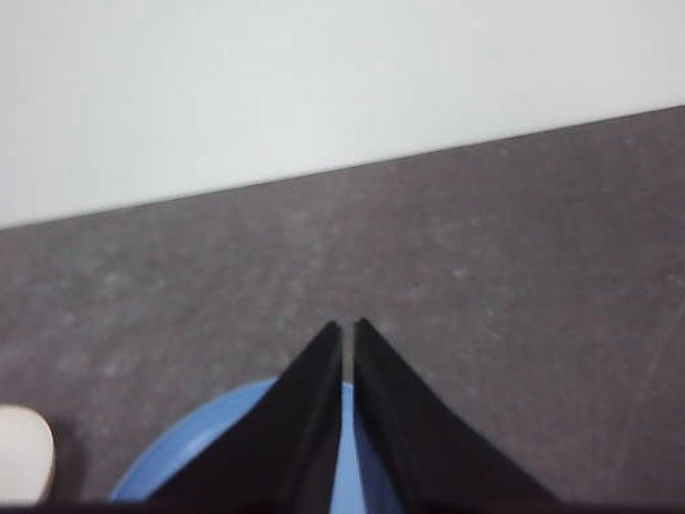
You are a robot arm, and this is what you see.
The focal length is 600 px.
- where's the blue plate seen at (191, 436) from the tool tip, lateral vertical and depth
Use mm. Count right and down and forward as positive.
= -109, +240, +231
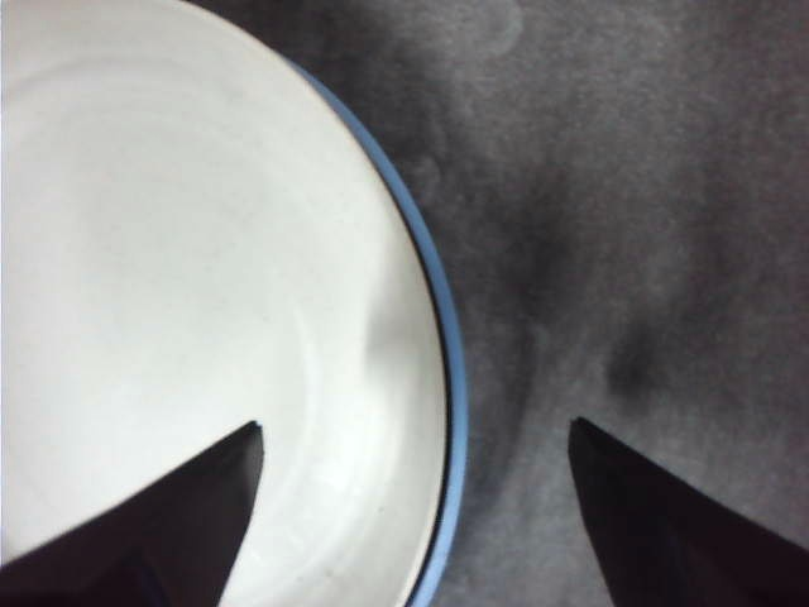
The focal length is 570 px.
- where's the white plate seen at (211, 268) from the tool tip, lateral vertical and depth
Use mm. Count right and down and forward as positive.
= -62, -19, +60
